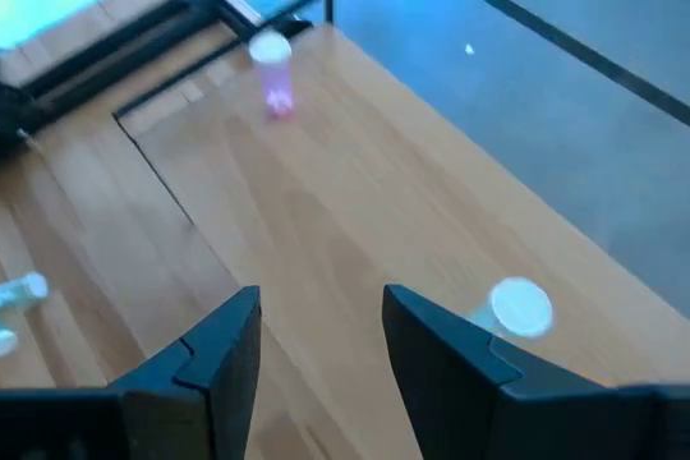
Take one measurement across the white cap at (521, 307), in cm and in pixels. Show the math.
Actual size ≈ 2.5 cm
Edge pixels: (503, 326), (540, 289)
Apparent size = √((540 - 503)² + (326 - 289)²) = 52 px
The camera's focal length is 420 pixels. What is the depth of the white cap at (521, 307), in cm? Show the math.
Depth = focal length × actual size / apparent size = 420 × 2.5 / 52 = 20.2 cm
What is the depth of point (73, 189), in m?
0.50
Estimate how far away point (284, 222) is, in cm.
28.6
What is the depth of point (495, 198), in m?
0.28
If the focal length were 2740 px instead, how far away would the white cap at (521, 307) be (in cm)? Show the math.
Depth = focal length × actual size / apparent size = 2740 × 2.5 / 52 = 131.7 cm
